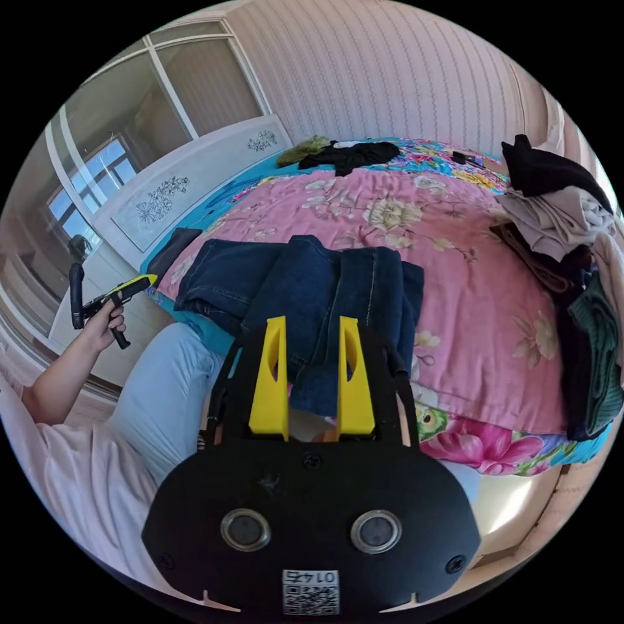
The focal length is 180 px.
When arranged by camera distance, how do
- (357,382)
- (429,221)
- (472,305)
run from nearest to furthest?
(357,382) → (472,305) → (429,221)

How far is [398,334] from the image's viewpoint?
0.738 ft

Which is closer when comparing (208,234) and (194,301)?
(194,301)

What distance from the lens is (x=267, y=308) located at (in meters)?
0.28

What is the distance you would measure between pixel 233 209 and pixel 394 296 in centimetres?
92.2

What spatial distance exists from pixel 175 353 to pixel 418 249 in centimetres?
62.4

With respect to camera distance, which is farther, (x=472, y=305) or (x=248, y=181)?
(x=248, y=181)

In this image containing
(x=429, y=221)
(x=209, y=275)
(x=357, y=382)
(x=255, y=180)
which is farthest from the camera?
(x=255, y=180)

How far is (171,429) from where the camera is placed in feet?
0.88

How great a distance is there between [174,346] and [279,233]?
0.43 meters

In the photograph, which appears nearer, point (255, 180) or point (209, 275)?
point (209, 275)

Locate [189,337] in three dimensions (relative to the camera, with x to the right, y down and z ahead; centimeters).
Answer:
(-35.1, 5.1, 44.5)

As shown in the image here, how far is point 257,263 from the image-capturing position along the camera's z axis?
1.399ft

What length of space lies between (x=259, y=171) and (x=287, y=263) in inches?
56.91

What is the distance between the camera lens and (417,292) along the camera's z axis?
10.65 inches

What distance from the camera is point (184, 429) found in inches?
11.47

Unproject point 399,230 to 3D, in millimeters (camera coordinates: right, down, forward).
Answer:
(208, -213, 381)

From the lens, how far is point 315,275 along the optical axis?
29.9 cm

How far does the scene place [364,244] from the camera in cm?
38.2

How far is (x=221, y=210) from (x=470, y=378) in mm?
1238

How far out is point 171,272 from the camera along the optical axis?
609 mm

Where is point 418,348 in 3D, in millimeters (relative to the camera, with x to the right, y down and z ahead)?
(155, 44, 241)

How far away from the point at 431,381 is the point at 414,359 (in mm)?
42
